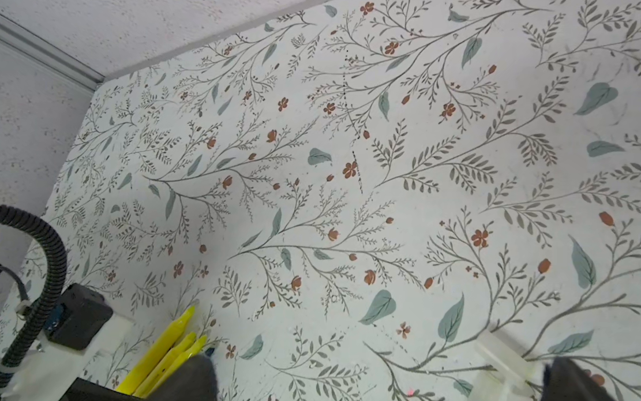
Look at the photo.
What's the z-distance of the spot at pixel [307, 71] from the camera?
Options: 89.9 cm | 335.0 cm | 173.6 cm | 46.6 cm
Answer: 46.6 cm
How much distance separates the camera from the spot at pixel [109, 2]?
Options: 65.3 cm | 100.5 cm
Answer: 65.3 cm
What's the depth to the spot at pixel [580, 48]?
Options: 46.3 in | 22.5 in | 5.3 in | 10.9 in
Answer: 10.9 in
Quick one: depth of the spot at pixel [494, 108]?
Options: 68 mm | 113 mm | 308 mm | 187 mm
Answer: 308 mm
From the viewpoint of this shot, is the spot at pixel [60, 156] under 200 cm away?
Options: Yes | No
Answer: Yes
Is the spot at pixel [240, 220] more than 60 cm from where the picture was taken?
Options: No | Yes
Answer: No
